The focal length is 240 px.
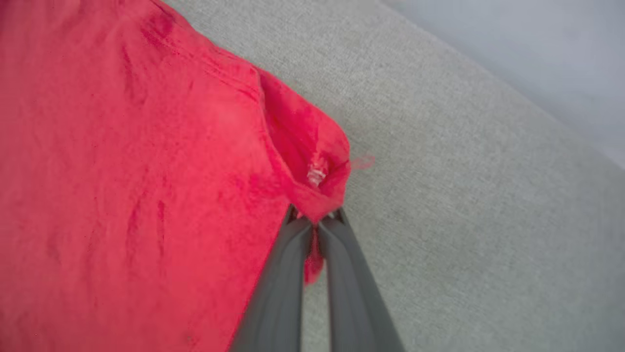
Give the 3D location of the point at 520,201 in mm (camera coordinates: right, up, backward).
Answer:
(172, -24, -191)

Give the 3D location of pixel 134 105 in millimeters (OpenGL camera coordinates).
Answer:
(-138, 53, -180)

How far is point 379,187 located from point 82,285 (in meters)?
0.230

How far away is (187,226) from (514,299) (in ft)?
0.872

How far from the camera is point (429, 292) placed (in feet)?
0.577

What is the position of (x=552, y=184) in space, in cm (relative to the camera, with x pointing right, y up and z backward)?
(20.9, -1.0, -19.8)

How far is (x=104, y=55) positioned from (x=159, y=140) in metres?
0.083

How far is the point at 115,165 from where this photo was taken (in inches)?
7.11

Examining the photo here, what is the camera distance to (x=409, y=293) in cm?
17.4

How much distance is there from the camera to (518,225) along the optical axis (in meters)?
0.189

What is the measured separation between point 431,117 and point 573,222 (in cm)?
16.2

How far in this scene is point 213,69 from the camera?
18.1 centimetres

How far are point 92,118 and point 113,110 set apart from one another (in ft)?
0.057

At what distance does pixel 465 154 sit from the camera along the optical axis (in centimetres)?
18.8

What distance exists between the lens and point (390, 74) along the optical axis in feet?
0.621

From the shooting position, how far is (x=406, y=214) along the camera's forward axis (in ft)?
0.582

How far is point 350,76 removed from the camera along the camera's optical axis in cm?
18.5

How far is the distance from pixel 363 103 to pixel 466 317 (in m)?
0.183
